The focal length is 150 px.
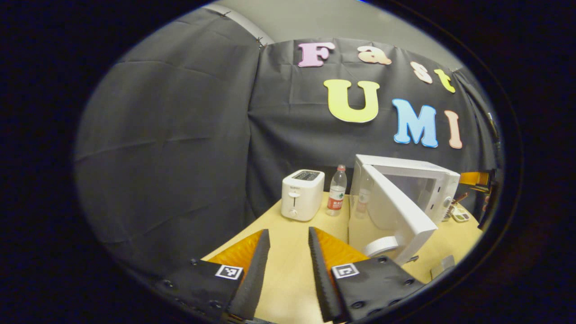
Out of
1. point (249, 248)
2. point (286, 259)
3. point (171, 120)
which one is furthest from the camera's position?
point (171, 120)

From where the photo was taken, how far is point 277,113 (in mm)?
853

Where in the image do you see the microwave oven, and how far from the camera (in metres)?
(405,177), 0.356 metres

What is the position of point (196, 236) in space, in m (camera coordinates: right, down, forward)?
(-0.489, 0.436, 0.564)

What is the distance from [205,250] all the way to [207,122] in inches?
32.19

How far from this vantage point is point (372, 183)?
280 mm

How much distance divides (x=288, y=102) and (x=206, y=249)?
3.752 ft

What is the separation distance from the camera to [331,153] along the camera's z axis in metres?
0.80

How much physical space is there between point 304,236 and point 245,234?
0.21 metres

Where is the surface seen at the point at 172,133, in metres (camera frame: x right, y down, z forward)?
(-0.499, -0.153, 0.459)

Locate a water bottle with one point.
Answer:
(336, 191)

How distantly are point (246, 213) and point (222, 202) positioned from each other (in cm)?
26.1

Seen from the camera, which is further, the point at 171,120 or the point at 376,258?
the point at 171,120

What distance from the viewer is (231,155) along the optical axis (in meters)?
0.79

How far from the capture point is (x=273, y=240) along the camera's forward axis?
1.343 feet

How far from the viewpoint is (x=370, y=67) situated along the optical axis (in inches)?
25.71

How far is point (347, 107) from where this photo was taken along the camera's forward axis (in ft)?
2.42

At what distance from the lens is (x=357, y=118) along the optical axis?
72.6 cm

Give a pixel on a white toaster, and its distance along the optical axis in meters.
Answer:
(302,194), 0.506 meters

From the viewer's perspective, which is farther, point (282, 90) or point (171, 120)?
point (282, 90)
